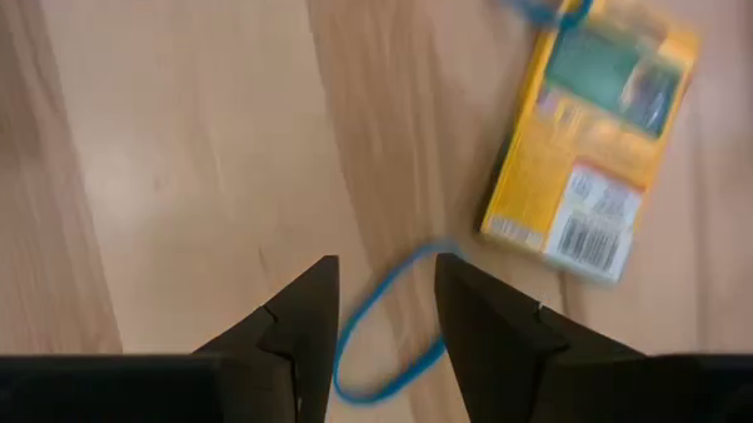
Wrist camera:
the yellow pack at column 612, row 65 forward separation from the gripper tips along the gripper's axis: 7.4 cm.
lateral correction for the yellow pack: Right.
